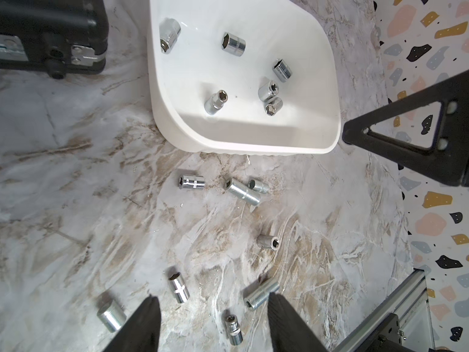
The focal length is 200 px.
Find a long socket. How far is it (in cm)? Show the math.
Position in the image: (258, 297)
Edge pixels: (247, 306), (277, 281)
Apparent span = √((277 - 247)² + (306 - 281)²) = 39 px
True span ≈ 4.8 cm
Distance = focal length × true span / apparent span = 200 × 4.8 / 39 = 24.6 cm
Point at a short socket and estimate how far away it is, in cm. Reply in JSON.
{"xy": [179, 288], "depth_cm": 20.1}
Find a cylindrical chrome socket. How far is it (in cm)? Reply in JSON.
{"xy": [235, 188], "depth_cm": 24.2}
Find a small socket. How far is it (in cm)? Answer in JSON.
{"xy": [274, 107], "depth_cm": 28.4}
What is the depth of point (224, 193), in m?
0.251
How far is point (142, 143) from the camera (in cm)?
20.5
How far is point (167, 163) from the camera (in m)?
0.217
